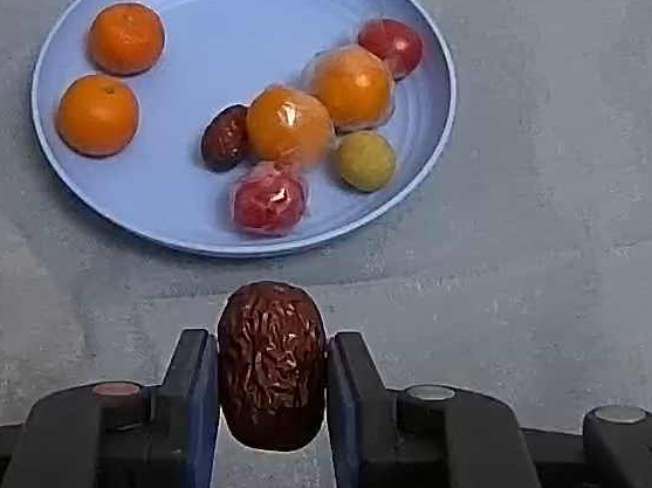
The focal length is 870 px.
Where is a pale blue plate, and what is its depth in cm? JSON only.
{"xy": [246, 11], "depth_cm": 45.0}
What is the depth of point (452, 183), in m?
0.390
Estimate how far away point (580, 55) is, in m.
0.440
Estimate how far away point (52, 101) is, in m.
0.397
